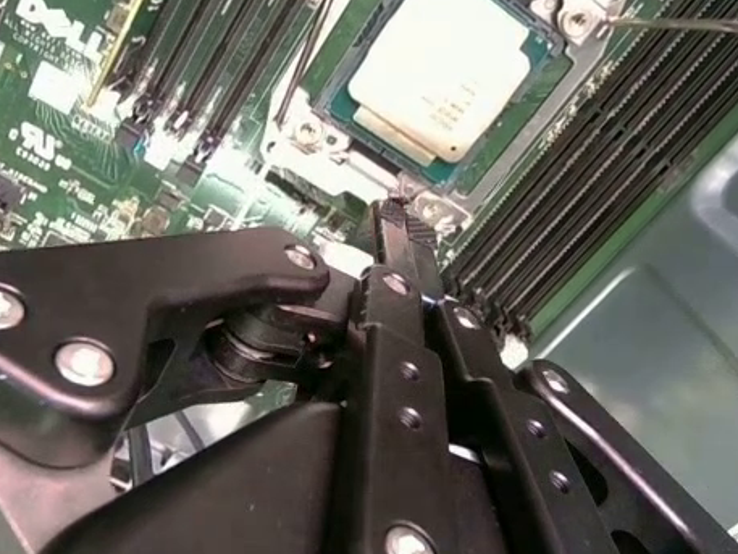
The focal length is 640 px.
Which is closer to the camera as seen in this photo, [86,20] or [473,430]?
[473,430]

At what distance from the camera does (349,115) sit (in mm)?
194

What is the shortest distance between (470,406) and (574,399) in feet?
0.083

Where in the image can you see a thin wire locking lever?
(711,28)

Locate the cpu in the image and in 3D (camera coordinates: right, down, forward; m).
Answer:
[452, 62], at (0.024, -0.062, 0.185)

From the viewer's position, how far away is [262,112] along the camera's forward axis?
0.647 feet

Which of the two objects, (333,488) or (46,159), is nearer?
(333,488)

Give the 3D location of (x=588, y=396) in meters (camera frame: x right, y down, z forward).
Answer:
(0.042, 0.023, 0.124)

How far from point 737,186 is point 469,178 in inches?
3.27

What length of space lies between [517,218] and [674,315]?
0.056 metres

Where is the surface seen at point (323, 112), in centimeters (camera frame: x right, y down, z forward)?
(-1.4, -5.0, 19.4)

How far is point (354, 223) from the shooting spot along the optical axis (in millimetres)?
217

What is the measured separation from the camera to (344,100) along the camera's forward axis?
0.192 metres

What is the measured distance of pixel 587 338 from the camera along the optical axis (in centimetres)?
22.2

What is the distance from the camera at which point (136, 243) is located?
0.308ft

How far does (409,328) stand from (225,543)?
0.060 meters

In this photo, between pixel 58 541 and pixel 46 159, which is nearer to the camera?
pixel 58 541

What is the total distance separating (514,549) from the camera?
0.270ft

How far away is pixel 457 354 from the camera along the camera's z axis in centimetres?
11.7
